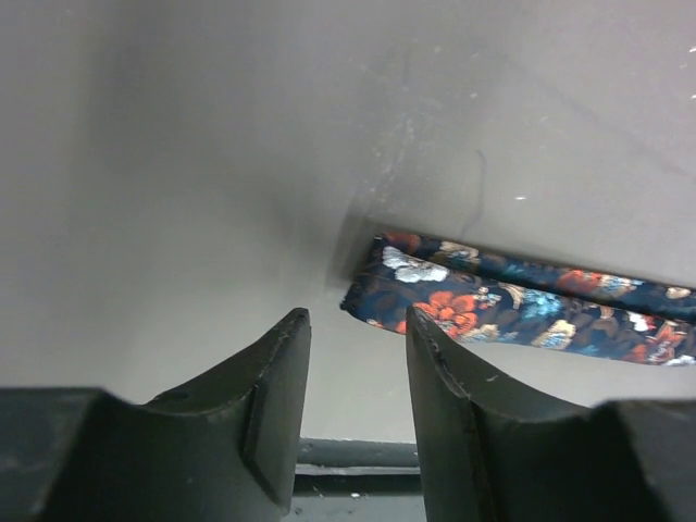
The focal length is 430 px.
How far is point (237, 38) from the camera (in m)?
0.122
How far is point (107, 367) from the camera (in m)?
0.156
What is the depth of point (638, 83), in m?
0.172
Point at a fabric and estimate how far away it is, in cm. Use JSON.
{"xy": [484, 296], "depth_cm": 17.2}
